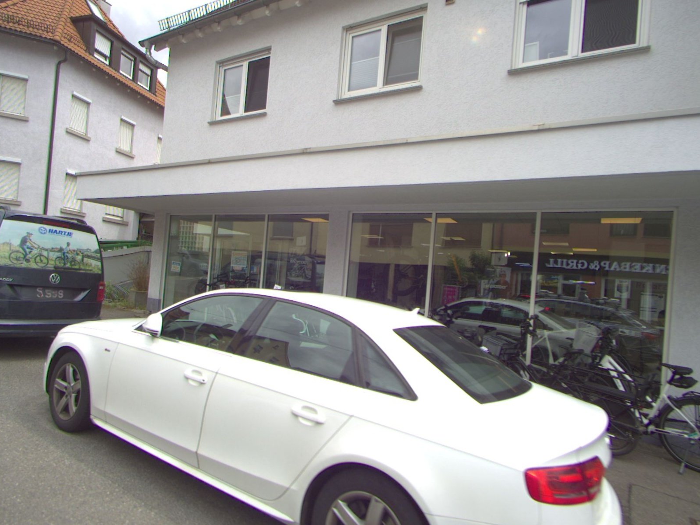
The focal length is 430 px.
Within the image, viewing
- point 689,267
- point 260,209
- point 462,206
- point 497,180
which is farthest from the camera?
point 260,209

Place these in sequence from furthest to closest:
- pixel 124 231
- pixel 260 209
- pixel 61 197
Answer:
pixel 124 231 > pixel 61 197 > pixel 260 209

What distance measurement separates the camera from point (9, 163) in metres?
15.1

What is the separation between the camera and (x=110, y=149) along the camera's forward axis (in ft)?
60.0

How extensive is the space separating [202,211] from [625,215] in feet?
24.3

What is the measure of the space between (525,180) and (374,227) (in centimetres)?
652

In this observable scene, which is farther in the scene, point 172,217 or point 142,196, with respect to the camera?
point 172,217

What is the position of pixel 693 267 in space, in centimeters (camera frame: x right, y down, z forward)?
(387, 6, 508)

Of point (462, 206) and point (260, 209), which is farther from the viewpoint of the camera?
point (260, 209)

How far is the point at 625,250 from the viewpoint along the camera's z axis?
10.2 meters

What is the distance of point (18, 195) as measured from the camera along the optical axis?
49.8 feet

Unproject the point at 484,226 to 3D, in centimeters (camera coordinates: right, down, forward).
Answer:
(282, -73, 931)

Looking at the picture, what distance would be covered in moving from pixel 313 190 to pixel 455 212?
213cm

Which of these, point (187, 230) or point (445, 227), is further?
point (187, 230)

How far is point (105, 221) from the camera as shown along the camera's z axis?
59.7 ft

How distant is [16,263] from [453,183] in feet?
17.4

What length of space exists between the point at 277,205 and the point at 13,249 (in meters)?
3.93

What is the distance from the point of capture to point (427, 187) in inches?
204

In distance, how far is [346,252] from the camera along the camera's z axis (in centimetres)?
728

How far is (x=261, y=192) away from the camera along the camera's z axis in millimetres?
6388

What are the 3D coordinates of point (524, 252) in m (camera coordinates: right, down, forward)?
(5.66, -0.30, 14.38)

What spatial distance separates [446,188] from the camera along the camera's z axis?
17.4ft

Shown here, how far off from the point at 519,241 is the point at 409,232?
2.83 m
